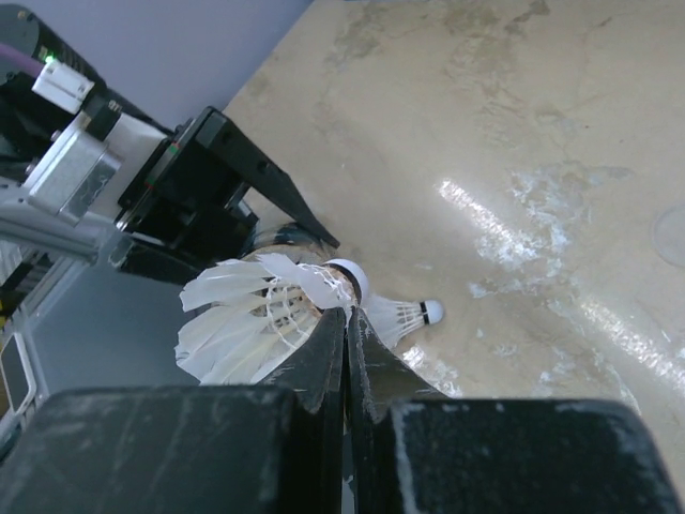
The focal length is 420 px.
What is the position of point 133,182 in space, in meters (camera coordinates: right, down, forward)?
(-0.128, -0.048, 0.246)

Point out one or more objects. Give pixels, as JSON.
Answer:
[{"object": "shuttlecock", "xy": [257, 321]}]

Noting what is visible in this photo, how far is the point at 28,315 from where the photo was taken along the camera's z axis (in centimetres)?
83.9

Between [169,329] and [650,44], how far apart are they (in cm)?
72.6

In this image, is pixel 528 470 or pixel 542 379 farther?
pixel 542 379

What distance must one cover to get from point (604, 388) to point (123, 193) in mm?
432

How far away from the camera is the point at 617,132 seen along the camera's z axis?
0.445 meters

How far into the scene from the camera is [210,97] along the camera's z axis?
0.741m

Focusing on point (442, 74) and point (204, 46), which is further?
point (204, 46)

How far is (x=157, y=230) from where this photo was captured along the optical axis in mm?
282

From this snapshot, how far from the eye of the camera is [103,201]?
239 mm

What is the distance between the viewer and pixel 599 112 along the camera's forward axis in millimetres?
458

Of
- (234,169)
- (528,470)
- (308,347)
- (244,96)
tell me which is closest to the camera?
(528,470)

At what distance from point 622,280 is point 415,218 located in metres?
0.231

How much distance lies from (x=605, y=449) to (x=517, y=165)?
0.503 m

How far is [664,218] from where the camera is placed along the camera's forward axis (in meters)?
0.407

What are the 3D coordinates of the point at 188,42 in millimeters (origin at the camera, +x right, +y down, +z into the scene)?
(-256, -349, 659)

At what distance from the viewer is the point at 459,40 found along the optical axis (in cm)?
56.2
